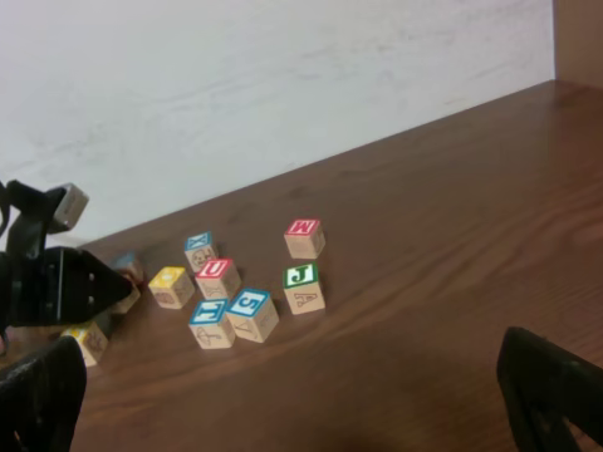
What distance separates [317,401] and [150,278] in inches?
10.90

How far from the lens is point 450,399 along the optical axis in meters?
0.257

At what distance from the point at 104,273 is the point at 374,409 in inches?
10.62

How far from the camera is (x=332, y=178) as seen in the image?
1.866 feet

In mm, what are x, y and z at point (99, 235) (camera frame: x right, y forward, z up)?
(-305, 602, -14)

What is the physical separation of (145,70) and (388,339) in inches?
17.59

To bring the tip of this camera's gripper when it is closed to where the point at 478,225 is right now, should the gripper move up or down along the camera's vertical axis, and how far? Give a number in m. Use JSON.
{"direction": "up", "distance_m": 0.035}

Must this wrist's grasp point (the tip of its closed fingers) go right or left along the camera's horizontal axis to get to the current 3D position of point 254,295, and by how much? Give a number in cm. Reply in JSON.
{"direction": "left", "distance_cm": 3.6}

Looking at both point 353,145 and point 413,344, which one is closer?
point 413,344

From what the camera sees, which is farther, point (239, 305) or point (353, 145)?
point (353, 145)

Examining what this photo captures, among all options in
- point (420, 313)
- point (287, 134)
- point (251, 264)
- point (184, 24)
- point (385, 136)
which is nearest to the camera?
point (420, 313)

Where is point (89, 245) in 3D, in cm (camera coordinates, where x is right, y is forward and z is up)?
(-31.7, 59.4, -2.9)

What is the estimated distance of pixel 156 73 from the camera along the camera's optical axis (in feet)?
1.721

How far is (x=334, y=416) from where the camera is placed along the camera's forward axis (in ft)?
0.877

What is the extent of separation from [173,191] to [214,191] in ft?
0.195

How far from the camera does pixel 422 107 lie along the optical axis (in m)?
0.636

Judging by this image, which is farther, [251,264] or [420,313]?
[251,264]

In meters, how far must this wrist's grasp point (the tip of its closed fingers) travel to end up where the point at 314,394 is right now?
0.208

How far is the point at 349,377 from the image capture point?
0.951 ft

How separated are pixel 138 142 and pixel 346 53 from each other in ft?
1.036

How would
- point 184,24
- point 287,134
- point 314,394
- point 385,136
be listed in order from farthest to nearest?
point 385,136 > point 287,134 > point 184,24 > point 314,394

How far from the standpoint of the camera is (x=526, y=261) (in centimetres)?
34.1

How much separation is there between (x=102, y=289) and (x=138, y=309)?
58mm

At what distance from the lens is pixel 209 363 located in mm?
336

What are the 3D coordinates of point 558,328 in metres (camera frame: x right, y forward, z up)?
(0.172, 0.280, -0.069)

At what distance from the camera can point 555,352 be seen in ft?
0.266

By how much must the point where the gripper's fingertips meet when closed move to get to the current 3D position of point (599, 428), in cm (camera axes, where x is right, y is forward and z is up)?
(5.3, -2.6, 0.1)
